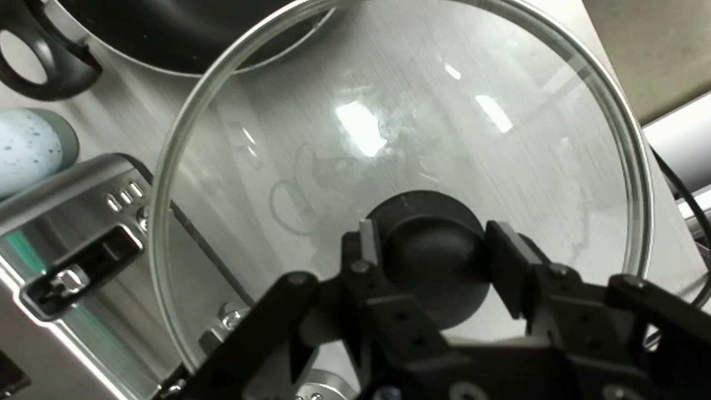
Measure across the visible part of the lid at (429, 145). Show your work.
Physical span ≈ 24.2 cm
Edges: (152, 203), (626, 105)
Span in pixels = √((626 - 152)² + (203 - 105)²) = 484 px
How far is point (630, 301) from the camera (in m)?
0.113
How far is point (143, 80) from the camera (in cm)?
40.1
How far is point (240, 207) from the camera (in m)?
0.433
